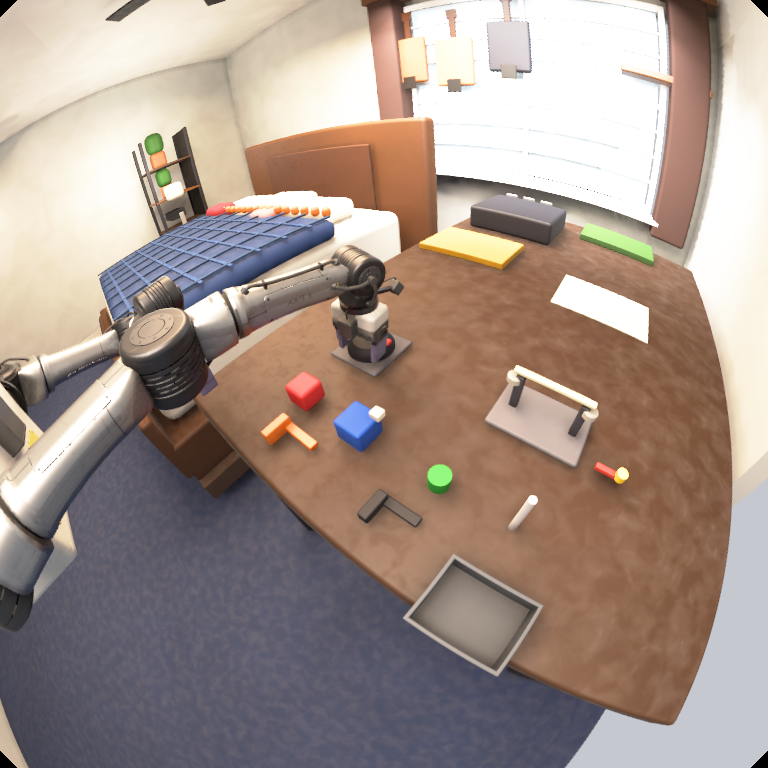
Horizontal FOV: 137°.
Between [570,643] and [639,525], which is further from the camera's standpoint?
[639,525]

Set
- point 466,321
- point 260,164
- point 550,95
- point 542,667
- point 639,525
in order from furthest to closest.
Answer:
point 260,164
point 550,95
point 466,321
point 639,525
point 542,667

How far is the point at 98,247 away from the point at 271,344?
3728mm

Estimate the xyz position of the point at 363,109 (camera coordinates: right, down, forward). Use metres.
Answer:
(-0.175, -2.348, 2.027)

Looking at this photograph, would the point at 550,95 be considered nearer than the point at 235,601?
No

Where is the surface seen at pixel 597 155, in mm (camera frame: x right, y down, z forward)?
(1275, -1365, 1261)

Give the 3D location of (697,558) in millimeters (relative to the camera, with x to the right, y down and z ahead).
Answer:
(510, 284, 282)

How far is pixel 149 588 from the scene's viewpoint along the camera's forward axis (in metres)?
1.01

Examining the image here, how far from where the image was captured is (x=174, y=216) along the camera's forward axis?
2.67 meters

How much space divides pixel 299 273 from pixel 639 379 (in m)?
0.72

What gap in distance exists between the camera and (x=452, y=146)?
72.15 inches

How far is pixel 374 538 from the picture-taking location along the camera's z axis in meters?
0.41

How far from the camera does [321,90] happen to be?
2066mm

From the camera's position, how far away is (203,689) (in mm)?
710

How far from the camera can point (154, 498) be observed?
1361 millimetres

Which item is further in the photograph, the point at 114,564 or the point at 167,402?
the point at 114,564

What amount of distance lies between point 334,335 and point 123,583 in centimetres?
165.4

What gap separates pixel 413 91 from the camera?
5.398 feet

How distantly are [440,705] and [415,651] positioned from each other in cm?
24.5

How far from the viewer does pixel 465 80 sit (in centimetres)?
133.8

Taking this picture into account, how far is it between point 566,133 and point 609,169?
335 mm

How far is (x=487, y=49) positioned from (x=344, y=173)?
1.34 meters

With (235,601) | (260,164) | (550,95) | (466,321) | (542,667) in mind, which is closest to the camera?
(542,667)
